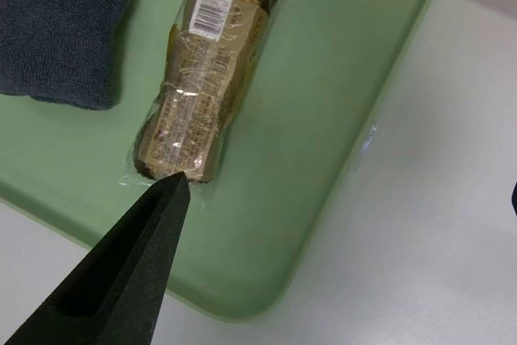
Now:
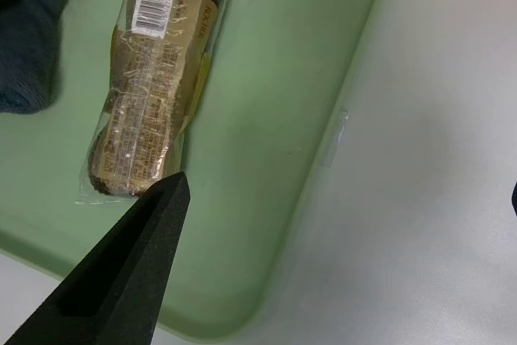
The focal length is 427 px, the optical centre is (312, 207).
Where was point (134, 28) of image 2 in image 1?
[192, 29]
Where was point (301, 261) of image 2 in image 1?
[322, 254]
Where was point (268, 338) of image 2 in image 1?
[286, 321]
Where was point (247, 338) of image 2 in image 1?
[266, 319]
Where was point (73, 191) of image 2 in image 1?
[113, 171]
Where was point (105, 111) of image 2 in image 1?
[156, 102]
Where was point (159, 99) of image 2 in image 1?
[210, 97]
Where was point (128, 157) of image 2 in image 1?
[175, 146]
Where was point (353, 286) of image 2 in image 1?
[367, 281]
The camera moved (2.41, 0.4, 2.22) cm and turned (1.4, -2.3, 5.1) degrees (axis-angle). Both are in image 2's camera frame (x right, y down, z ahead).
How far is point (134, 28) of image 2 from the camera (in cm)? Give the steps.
Same point in image 1: (192, 29)
Lens distortion: small
With the camera's turn undone = (192, 29) rotated by (-1.4, 2.3, -5.1) degrees = (197, 53)
Shift in x = 197 − 134 = 63 px
Pixels from centre = 197 − 312 = -115 px
Depth = (focal length × move right − pixels from centre × move ahead) ÷ shift = (427 × 2.41 − (-115) × 2.22) ÷ 63 = (1029.07 − (-255.3)) ÷ 63 = 1284.37 ÷ 63 = 20.4 cm
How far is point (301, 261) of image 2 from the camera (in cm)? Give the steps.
Same point in image 1: (322, 254)
Lens distortion: small
With the camera's turn undone = (322, 254) rotated by (-1.4, 2.3, -5.1) degrees = (344, 263)
Shift in x = 344 − 301 = 43 px
Pixels from centre = 344 − 312 = 32 px
Depth = (focal length × move right − pixels from centre × move ahead) ÷ shift = (427 × 2.41 − 32 × 2.22) ÷ 43 = (1029.07 − 71.04) ÷ 43 = 958.03 ÷ 43 = 22.3 cm
